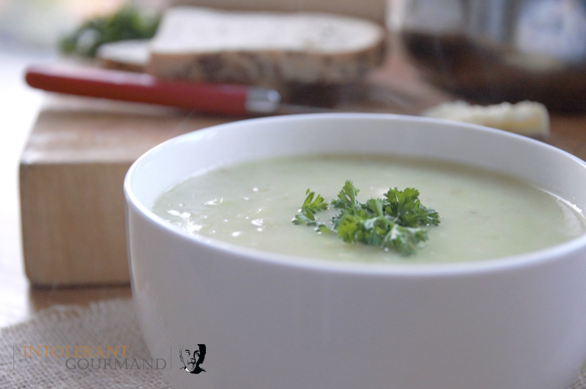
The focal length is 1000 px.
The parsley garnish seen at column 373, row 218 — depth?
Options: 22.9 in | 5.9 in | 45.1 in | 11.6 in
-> 11.6 in
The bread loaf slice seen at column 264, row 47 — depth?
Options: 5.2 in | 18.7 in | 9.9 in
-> 18.7 in
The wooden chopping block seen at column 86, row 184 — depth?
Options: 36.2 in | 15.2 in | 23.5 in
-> 15.2 in
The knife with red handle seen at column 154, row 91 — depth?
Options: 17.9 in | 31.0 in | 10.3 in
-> 17.9 in
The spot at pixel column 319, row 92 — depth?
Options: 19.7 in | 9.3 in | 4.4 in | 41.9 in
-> 19.7 in
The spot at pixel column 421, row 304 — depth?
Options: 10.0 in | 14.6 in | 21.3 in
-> 10.0 in
